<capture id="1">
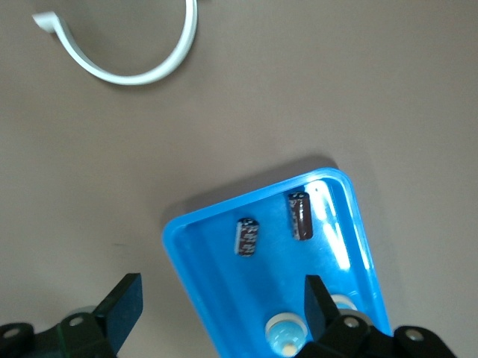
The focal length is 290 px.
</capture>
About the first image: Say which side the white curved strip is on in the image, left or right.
left
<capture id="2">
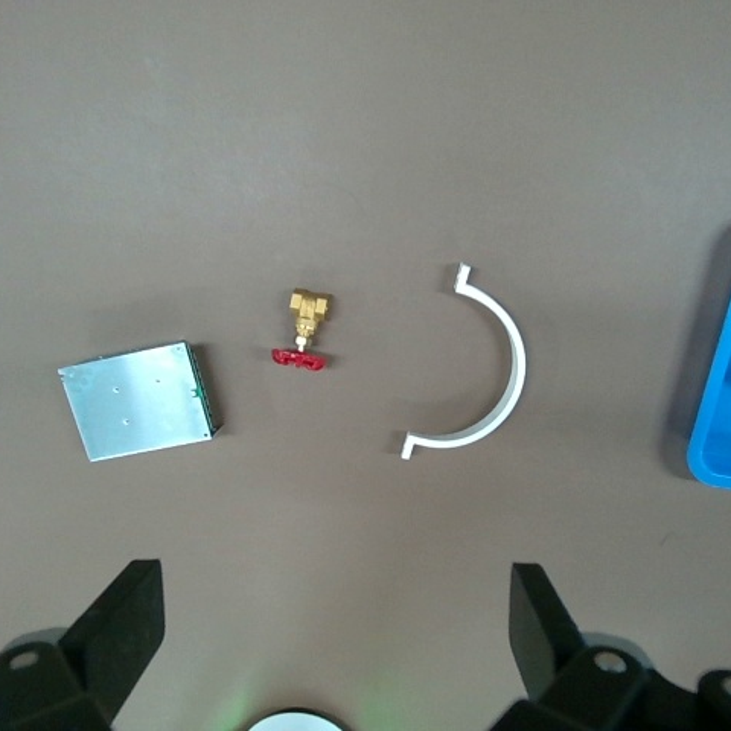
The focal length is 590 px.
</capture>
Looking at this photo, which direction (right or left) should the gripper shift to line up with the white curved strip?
right
